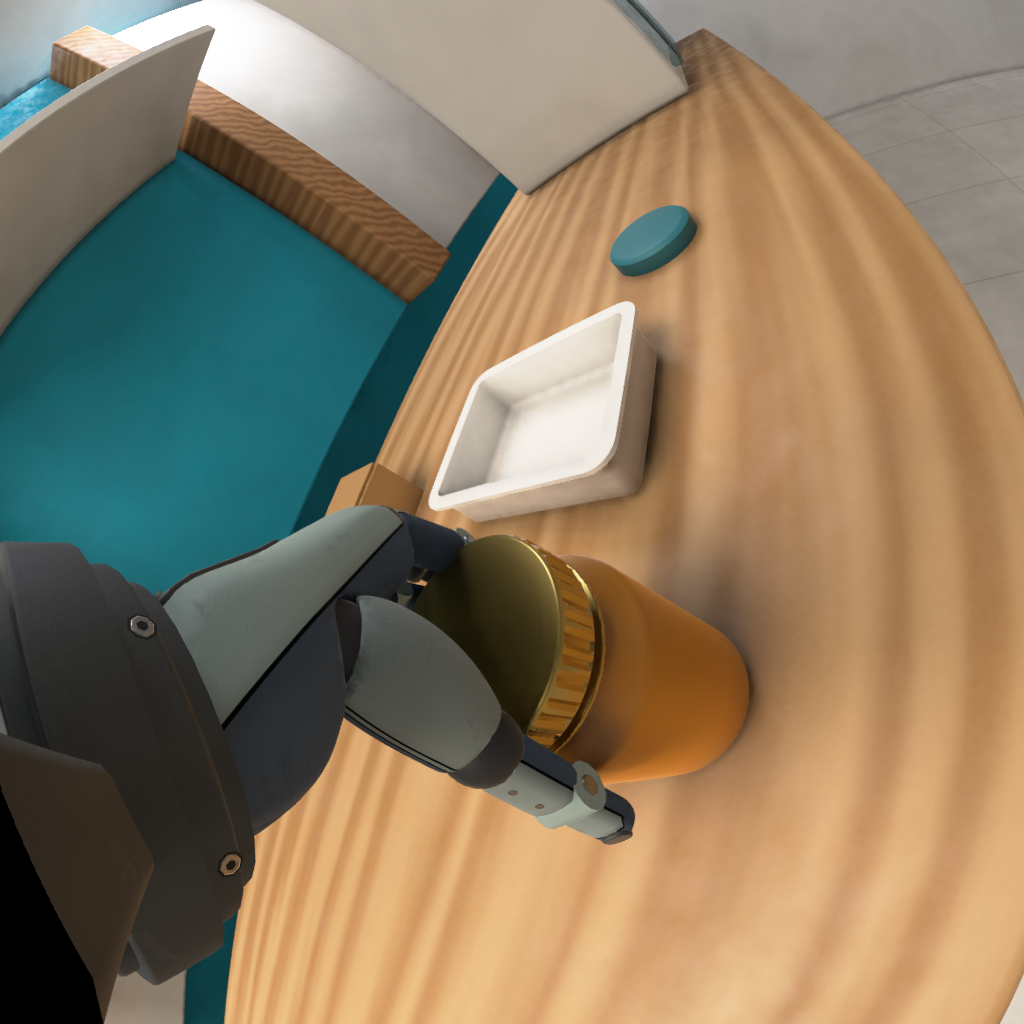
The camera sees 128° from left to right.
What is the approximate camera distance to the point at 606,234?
0.532 metres

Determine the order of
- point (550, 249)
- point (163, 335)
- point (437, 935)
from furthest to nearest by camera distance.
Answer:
1. point (163, 335)
2. point (550, 249)
3. point (437, 935)

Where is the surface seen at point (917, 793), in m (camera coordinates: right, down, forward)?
(0.160, 0.111, 0.104)

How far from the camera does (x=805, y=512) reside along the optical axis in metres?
0.203

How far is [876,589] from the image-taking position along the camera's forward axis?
159mm

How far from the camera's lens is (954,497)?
14.1 centimetres

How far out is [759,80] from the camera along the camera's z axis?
17.84 inches

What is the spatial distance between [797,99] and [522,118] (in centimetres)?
65.7

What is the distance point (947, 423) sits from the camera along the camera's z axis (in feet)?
0.502

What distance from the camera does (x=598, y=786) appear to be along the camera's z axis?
0.322ft

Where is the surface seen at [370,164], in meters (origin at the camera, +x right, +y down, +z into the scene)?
(-0.537, -1.320, 1.329)

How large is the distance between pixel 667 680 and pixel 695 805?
111mm

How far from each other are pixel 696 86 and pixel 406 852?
52.59 inches

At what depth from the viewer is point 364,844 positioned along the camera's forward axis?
1.048 ft

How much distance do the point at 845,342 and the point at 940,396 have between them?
75 millimetres

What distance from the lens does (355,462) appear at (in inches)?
56.78

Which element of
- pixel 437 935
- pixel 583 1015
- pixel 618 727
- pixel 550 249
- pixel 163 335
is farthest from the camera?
pixel 163 335

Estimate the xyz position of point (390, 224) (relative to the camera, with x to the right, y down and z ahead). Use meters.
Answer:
(-0.387, -0.917, 1.225)

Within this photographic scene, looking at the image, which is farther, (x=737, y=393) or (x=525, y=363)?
(x=525, y=363)

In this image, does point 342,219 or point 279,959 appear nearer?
point 279,959

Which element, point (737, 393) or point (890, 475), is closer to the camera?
point (890, 475)

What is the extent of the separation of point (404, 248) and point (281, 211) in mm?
446

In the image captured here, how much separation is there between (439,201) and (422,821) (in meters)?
1.962
